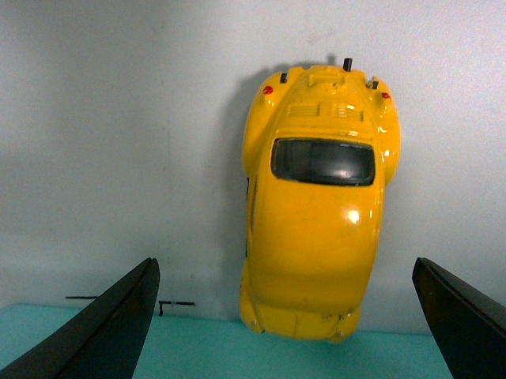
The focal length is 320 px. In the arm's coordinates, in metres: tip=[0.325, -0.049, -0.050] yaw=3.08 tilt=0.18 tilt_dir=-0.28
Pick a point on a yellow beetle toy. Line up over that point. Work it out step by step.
Yellow beetle toy: pixel (316, 229)
Going straight down, the gripper lands at: (280, 260)
Offset right in the picture: about 0.009 m
Offset up in the picture: about 0.022 m
Picture right, in the arm's axes = (cos(yaw), sin(yaw)) = (cos(3.08), sin(3.08)) = (-0.998, 0.062)
Picture up, in the arm's axes = (-sin(yaw), cos(yaw)) = (-0.062, -0.998)
Move = offset right * picture right + offset up * picture up = 0.009 * (-0.998, 0.062) + 0.022 * (-0.062, -0.998) = (-0.010, -0.021) m
Goal = tip + move = (0.325, -0.049) + (-0.010, -0.021) = (0.315, -0.070) m
Length of the move = sqrt((-0.010)^2 + (-0.021)^2) = 0.023 m
Lined up to begin with (within 0.02 m)? 0.023 >= 0.02, so no
